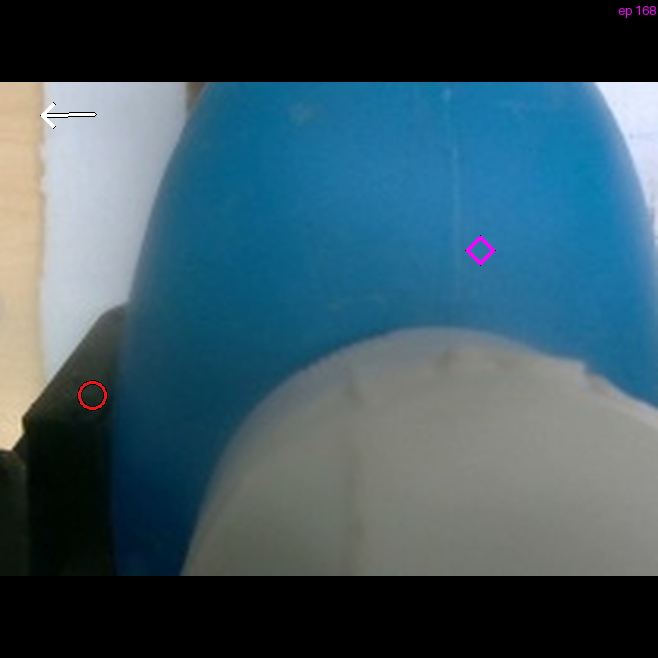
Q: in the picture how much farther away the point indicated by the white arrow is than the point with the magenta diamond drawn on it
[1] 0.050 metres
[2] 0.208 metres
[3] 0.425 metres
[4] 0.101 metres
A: 3
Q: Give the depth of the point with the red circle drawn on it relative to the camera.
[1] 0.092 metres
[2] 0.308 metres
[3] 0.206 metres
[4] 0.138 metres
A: 1
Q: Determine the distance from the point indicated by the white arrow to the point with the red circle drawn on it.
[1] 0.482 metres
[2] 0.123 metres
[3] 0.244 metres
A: 1
